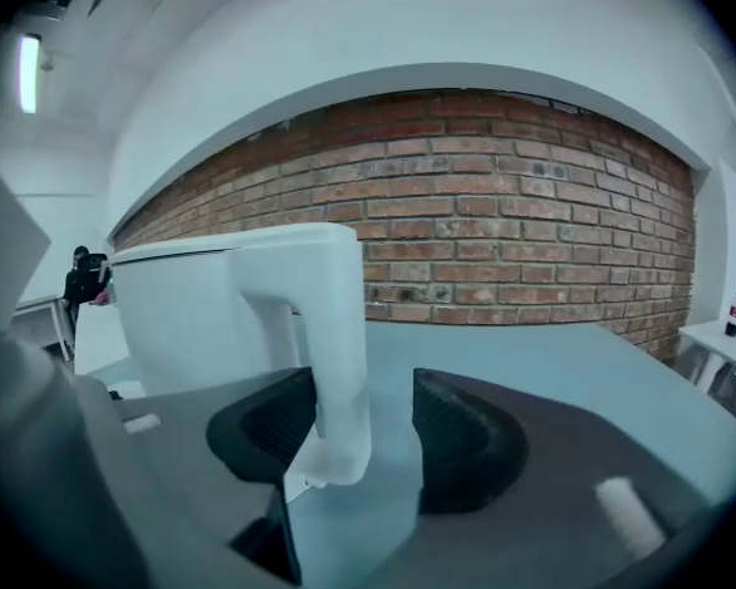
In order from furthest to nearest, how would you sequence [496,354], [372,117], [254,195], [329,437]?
[254,195], [372,117], [496,354], [329,437]

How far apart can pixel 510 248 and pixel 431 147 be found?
0.340 metres

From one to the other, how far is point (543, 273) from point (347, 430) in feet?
1.941

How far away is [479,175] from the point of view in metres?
0.395

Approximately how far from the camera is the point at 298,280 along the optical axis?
7.8 centimetres

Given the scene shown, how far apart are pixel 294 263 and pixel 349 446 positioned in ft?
0.353

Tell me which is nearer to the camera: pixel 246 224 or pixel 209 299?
pixel 209 299

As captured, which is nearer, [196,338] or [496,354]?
[196,338]

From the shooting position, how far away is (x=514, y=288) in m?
0.438

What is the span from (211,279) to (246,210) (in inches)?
27.86

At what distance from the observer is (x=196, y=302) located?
7.3 centimetres

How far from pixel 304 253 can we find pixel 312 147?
0.620m

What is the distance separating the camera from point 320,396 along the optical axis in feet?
0.306

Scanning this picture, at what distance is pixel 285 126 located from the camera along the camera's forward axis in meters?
0.481

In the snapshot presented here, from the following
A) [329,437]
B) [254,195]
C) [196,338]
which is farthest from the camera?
[254,195]

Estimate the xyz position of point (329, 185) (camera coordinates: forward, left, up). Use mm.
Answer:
(502, 114, 323)

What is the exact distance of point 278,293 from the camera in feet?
0.265

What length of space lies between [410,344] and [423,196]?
1.247 ft

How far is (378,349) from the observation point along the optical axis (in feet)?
1.395

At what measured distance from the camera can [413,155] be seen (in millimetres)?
424

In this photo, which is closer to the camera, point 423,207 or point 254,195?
point 423,207

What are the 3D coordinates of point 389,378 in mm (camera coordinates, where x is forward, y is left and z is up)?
(327, -39, -151)

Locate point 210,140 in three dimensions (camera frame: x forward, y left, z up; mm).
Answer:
(433, 578, 548)
